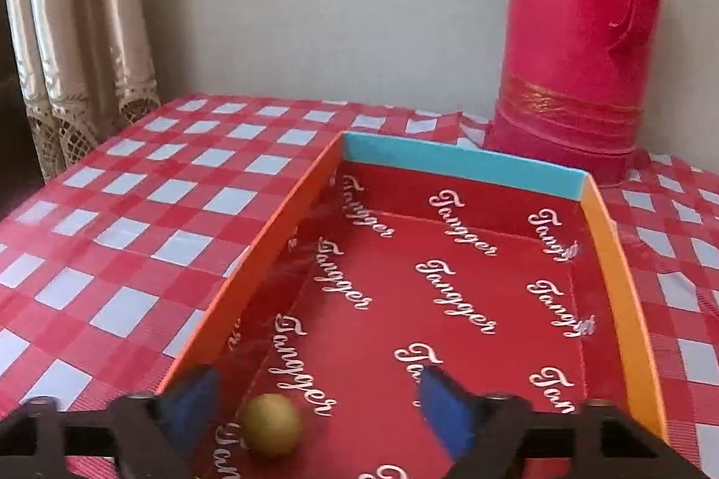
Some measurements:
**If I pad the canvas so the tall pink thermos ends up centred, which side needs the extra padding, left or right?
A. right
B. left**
A. right

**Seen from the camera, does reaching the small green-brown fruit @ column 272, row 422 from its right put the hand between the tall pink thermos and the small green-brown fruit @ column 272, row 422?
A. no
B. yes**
B. yes

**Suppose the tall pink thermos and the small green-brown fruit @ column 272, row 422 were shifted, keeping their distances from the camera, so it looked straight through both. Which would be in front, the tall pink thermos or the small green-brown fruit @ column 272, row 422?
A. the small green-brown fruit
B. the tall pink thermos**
A. the small green-brown fruit

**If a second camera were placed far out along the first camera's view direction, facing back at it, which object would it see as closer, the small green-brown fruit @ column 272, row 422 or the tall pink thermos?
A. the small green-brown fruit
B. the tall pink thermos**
B. the tall pink thermos

